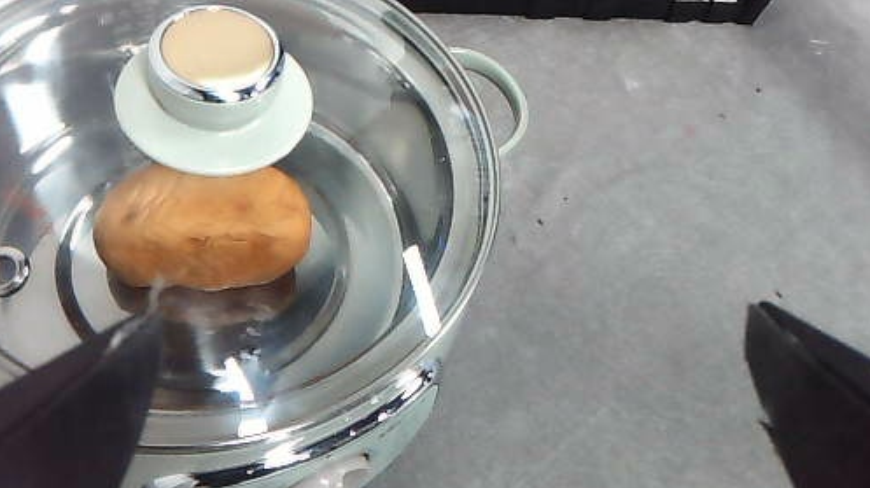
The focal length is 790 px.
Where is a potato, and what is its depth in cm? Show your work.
Pixel: (203, 233)
Endpoints: (95, 224), (310, 231)
Size in pixels = √((310 − 95)² + (231 − 224)²) = 215 px
True size ≈ 9.3 cm
Distance from the camera = focal length × true size / size in pixels = 790 × 9.3 / 215 = 34.2 cm
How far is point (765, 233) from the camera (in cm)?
55.6
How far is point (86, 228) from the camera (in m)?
0.395
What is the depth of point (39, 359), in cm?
34.9
